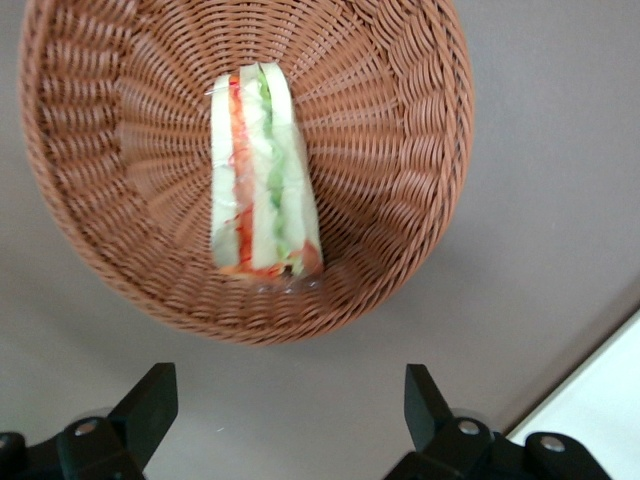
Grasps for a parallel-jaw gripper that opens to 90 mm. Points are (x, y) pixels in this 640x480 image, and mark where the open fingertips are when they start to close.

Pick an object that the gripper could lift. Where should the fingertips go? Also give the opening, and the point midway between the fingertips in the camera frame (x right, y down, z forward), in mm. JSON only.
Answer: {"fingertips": [[187, 214], [342, 199]], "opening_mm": 87, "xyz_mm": [-33, -20, 209]}

